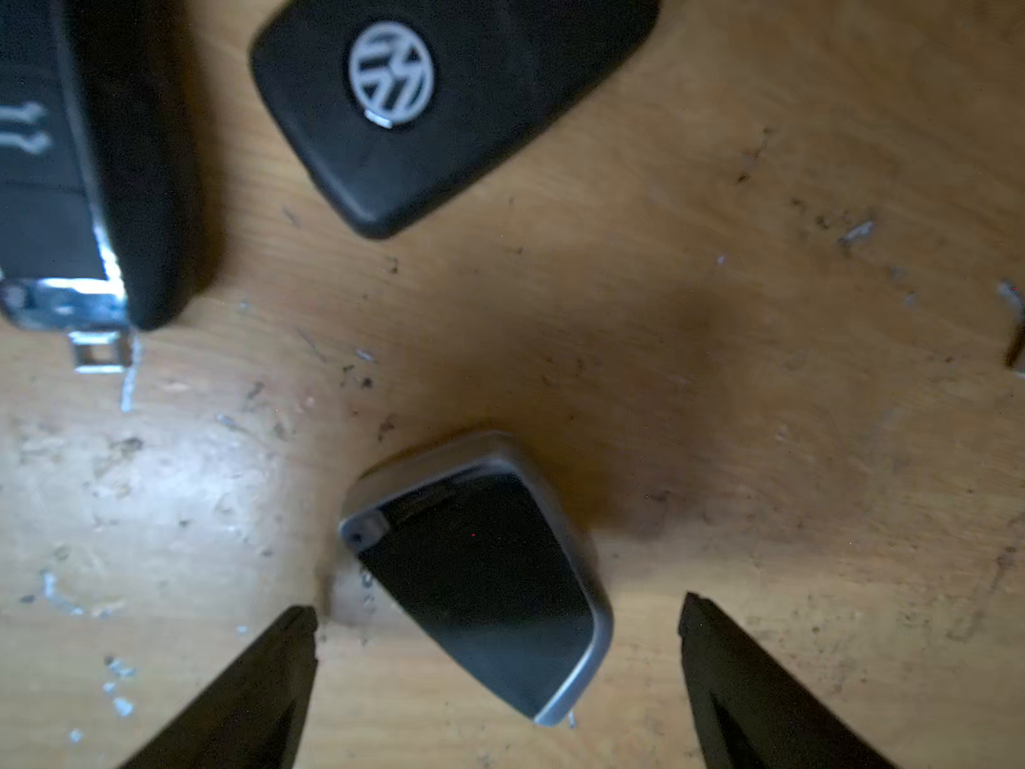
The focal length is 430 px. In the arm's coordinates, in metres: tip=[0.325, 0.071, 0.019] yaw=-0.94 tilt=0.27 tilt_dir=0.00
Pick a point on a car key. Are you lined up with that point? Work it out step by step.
Car key: at (479, 578)
Going straight down, the gripper lands at: (490, 623)
Offset right in the image ≈ -0.003 m
Offset up in the image ≈ 0.011 m
Image right, in the arm's axes = (cos(yaw), sin(yaw)) = (cos(-0.94), sin(-0.94)) = (0.590, -0.808)
Image up, in the arm's axes = (-sin(yaw), cos(yaw)) = (0.808, 0.590)
Move = offset right * image right + offset up * image up = -0.003 * (0.590, -0.808) + 0.011 * (0.808, 0.590) = (0.007, 0.009) m
New position = tip + move = (0.325, 0.071) + (0.007, 0.009) = (0.332, 0.080) m
Length of the move = sqrt(0.007^2 + 0.009^2) = 0.011 m
Lined up (within 0.02 m)? 0.011 < 0.02, so yes
